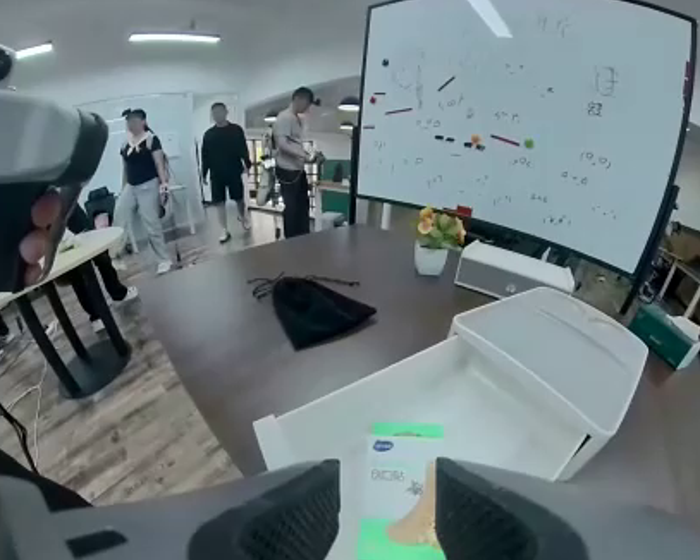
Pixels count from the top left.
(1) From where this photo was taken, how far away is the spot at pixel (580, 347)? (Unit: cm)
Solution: I'd say 22.5 cm.
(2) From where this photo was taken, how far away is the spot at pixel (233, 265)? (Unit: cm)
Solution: I'd say 64.2 cm.
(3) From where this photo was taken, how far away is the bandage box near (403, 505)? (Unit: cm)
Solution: I'd say 13.5 cm.
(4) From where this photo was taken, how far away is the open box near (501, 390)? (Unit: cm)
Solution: I'd say 22.4 cm.
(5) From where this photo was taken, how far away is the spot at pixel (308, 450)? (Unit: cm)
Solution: I'd say 19.4 cm.
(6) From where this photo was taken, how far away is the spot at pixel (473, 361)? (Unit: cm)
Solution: I'd say 25.9 cm.
